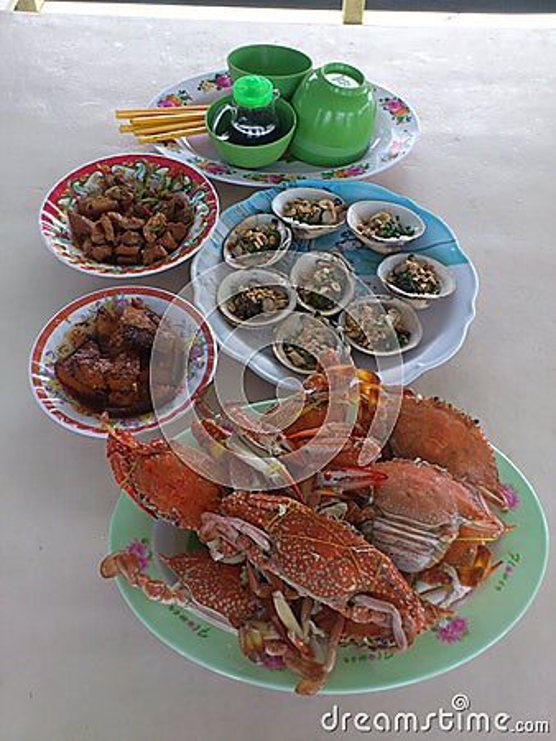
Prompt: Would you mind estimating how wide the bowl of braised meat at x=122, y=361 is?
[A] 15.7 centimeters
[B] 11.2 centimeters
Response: A

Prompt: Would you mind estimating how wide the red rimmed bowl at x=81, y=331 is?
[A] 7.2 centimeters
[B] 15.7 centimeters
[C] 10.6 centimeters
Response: B

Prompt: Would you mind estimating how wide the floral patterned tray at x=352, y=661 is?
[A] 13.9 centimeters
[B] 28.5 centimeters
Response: B

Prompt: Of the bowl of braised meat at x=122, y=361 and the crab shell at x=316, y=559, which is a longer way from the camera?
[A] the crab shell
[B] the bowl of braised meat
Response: B

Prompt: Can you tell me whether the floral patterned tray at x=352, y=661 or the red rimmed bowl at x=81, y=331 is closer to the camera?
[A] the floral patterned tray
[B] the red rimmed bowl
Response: A

